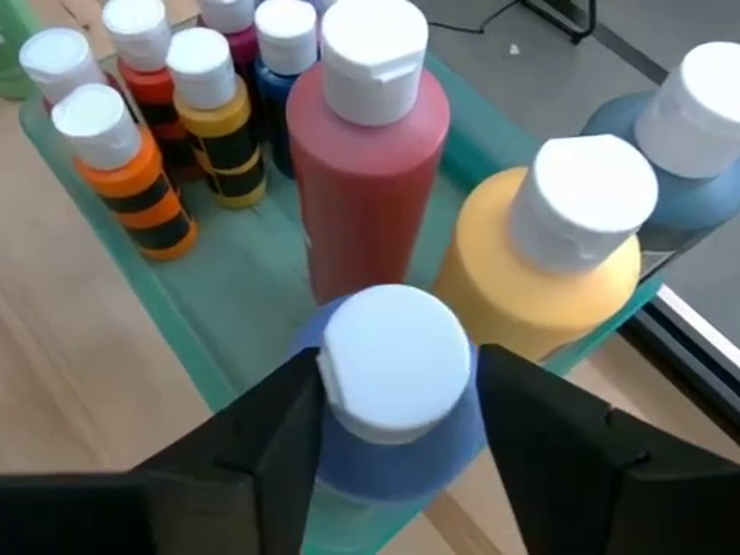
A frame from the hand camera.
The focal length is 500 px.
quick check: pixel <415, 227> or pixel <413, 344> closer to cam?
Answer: pixel <413, 344>
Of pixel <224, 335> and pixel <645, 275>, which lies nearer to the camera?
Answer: pixel <645, 275>
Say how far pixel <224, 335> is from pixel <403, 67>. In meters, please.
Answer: 0.178
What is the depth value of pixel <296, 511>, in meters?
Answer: 0.078
